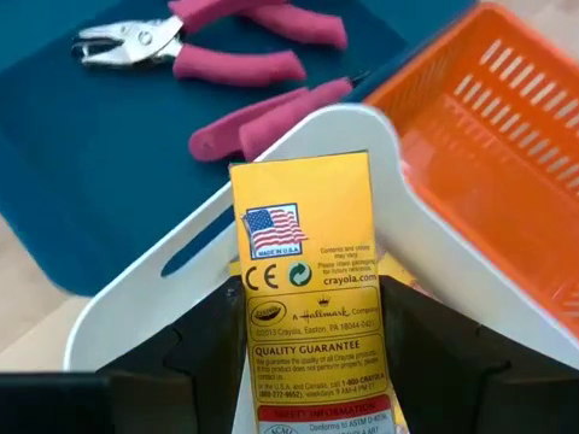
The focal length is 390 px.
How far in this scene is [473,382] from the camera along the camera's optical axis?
62 mm

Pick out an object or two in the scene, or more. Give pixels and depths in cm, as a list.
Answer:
- yellow box (308, 283): 9.3 cm

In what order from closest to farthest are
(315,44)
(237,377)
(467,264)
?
(237,377) → (467,264) → (315,44)

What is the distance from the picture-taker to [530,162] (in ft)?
0.773

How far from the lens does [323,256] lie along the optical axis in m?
0.094

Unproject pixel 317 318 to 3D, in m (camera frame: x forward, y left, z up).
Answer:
(0.092, -0.007, -0.024)

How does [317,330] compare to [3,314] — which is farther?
[3,314]

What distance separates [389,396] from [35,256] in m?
0.118

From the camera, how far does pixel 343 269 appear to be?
0.094 m

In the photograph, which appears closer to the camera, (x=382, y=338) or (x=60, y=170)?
(x=382, y=338)

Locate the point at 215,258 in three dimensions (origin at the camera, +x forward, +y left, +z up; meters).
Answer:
(0.160, 0.031, -0.017)

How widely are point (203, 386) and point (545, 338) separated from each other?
5.58 inches

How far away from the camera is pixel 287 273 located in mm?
93

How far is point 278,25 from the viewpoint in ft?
0.783

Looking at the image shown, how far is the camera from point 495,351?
0.216 ft

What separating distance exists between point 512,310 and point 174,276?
0.130m

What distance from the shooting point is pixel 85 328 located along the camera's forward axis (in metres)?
0.110

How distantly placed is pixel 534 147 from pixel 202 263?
0.200 meters
